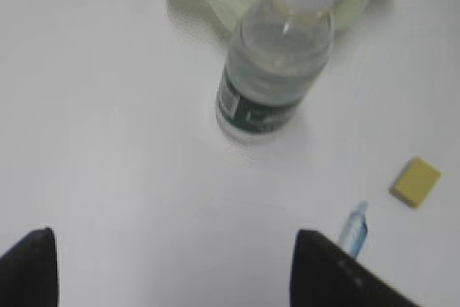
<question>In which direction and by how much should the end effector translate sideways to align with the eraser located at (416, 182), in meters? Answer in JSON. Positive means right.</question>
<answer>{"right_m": 0.180}</answer>
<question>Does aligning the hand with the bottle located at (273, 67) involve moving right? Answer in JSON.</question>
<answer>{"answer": true}</answer>
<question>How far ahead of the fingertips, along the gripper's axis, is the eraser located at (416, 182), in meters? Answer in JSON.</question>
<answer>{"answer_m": 0.212}</answer>
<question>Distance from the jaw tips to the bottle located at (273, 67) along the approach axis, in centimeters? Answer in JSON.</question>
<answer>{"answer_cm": 16.5}</answer>
